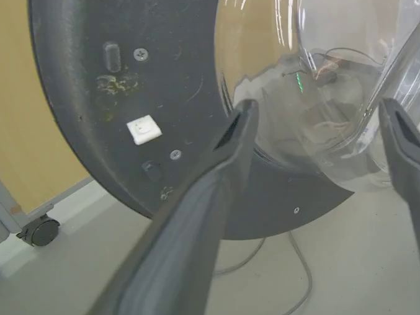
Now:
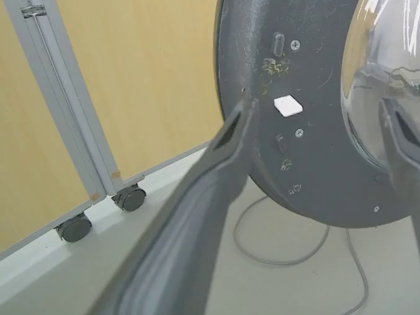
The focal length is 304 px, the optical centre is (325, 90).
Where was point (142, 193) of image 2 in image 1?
[55, 223]
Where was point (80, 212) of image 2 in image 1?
out of view
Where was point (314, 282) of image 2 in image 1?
[256, 284]
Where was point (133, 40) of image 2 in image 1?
[4, 53]
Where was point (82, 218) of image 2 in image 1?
out of view
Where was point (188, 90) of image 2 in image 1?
hidden
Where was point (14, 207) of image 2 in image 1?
out of view
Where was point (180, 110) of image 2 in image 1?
hidden
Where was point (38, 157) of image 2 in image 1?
out of view
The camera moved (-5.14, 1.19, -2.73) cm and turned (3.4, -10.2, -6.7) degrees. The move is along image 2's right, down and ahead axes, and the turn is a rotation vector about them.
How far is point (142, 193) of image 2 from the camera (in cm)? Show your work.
Same point in image 1: (55, 223)
Lens distortion: too large to triangulate
Depth by eye ≈ 72.1 cm
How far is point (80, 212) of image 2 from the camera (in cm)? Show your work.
Same point in image 1: out of view, so can't triangulate
Depth by eye ≈ 65.7 cm
